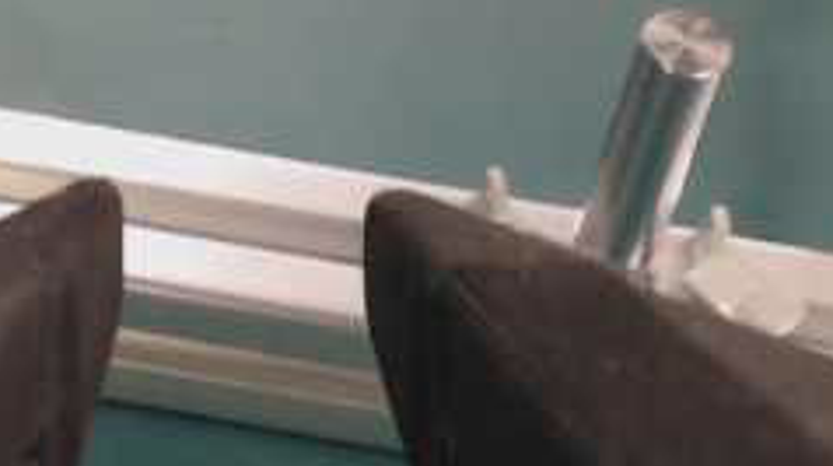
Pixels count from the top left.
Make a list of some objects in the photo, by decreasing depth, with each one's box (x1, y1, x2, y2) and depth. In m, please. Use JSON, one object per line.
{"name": "silver metal clip", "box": [654, 207, 808, 336], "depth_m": 0.332}
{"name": "silver metal rod", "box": [578, 11, 735, 270], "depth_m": 0.292}

